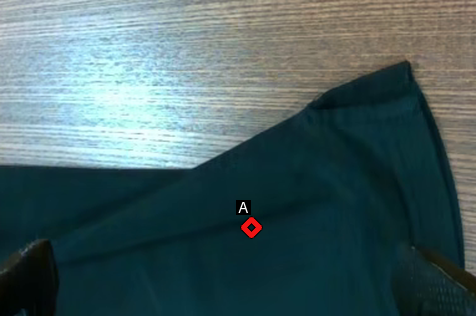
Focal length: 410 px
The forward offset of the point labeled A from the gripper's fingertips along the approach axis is 8.4 cm.
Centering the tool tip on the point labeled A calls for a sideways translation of 0.8 cm to the right.
